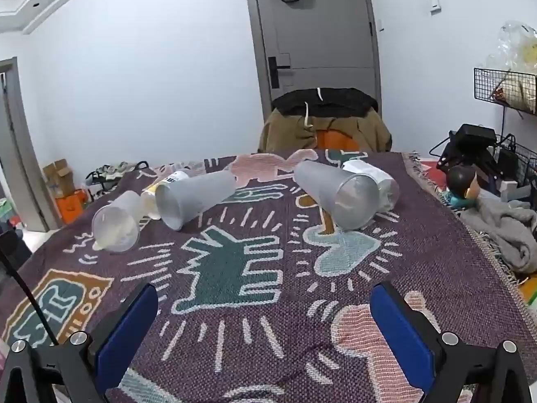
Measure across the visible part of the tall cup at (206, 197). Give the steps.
Actual size ≈ 15.8 cm
Edges: (158, 210), (235, 190)
Apparent size = √((235 − 158)² + (210 − 190)²) = 80 px
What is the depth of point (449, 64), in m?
0.697
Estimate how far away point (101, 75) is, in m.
1.598
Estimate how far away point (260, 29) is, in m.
1.433
